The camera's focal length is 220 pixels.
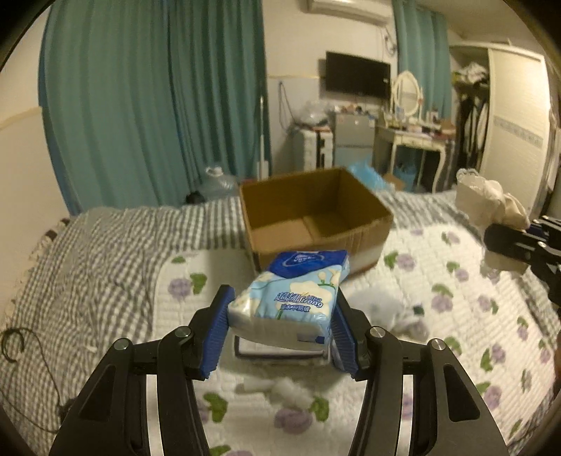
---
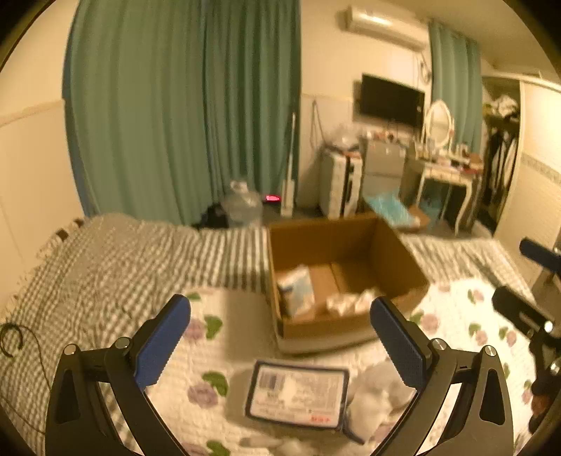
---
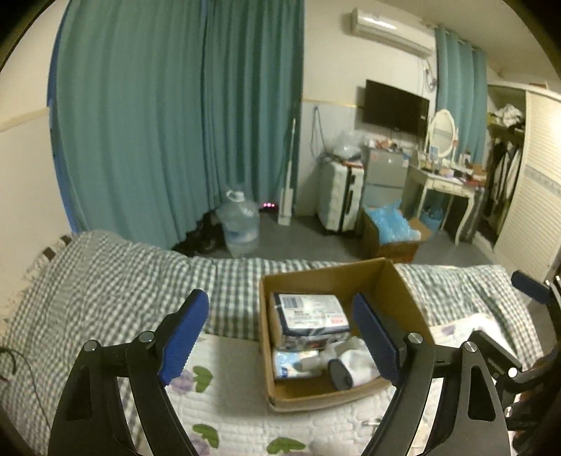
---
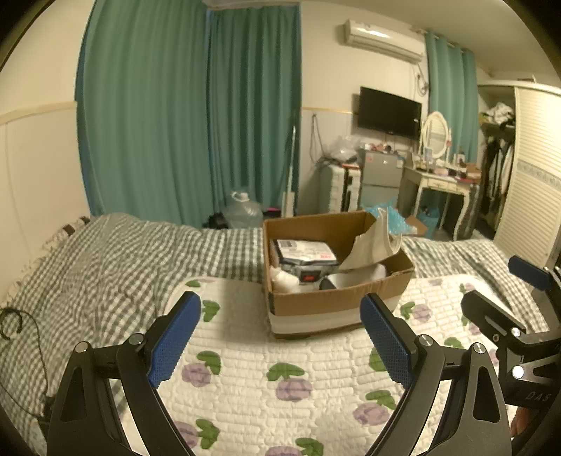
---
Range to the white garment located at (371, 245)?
29 cm.
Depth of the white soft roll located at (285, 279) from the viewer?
32 cm.
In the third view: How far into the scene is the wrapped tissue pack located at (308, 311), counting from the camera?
31 cm.
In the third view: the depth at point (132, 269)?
44 cm.
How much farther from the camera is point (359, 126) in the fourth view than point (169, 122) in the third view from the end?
58 cm.
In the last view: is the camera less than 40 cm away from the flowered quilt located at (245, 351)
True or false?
True.
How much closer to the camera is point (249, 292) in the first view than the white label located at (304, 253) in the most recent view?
27 cm.
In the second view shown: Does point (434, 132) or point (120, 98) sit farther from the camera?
Point (434, 132).
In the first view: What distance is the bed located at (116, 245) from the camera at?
42 cm.
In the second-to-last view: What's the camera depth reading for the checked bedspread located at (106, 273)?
41 cm.
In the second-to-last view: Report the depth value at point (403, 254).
143 cm.
